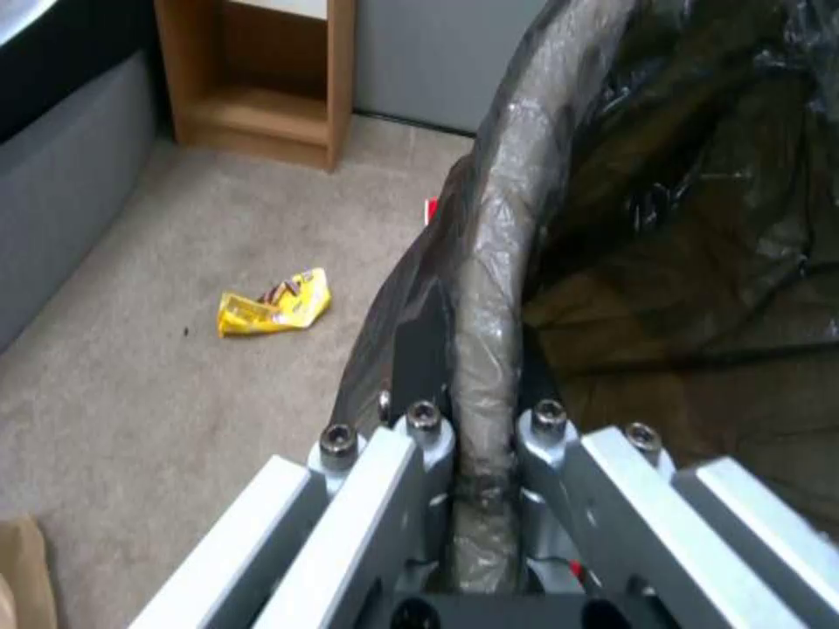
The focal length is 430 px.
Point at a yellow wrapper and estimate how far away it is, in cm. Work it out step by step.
Position in the image: (243, 315)
Edge pixels: (217, 323), (329, 293)
Apparent size = sqrt((329 - 217)^2 + (323 - 293)^2) = 116 px
Physical size: about 18.3 cm
Distance = focal length * physical size / apparent size = 430 * 18.3 / 116 = 67.8 cm
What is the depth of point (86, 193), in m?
0.738
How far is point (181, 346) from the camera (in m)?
0.669
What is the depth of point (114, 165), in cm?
81.1
